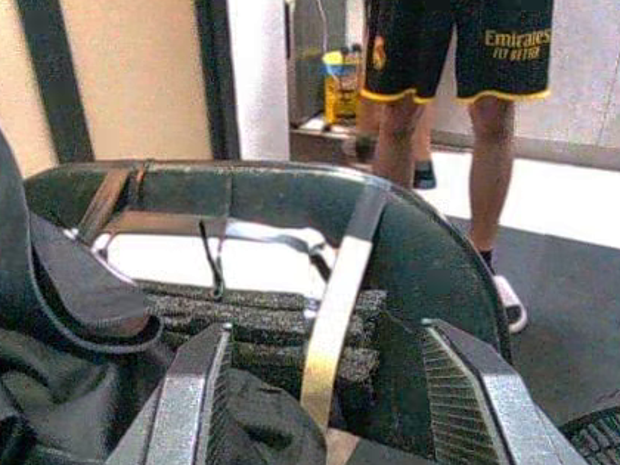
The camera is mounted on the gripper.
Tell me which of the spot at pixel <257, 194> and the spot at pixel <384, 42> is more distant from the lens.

The spot at pixel <384, 42>

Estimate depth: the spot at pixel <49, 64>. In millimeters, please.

779 mm

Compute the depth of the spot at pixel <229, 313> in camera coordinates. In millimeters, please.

356 mm

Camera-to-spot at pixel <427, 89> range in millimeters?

1121 mm

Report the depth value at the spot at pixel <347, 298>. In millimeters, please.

345 mm

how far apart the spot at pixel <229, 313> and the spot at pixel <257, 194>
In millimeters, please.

96 mm

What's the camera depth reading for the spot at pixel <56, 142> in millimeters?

807 mm

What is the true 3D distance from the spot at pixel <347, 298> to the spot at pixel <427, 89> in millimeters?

853 mm

